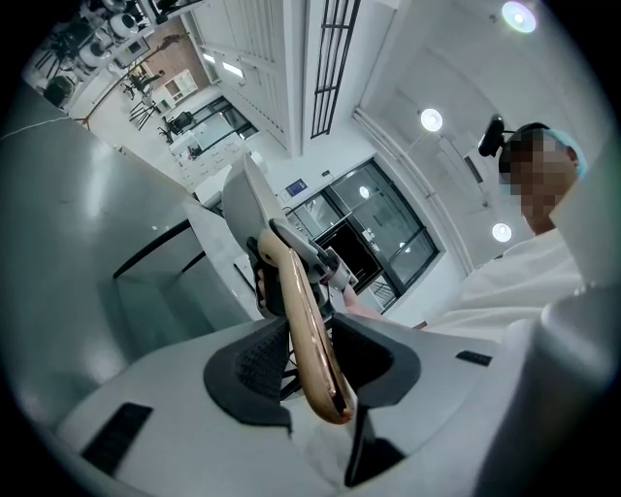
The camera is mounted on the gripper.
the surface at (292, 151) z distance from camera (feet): 10.4
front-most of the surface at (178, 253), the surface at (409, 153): surface at (178, 253)
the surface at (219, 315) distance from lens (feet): 4.2
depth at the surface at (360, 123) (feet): 11.3
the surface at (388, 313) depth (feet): 10.5
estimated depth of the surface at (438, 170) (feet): 9.7
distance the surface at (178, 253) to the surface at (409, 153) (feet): 17.4
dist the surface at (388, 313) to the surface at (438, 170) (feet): 13.2
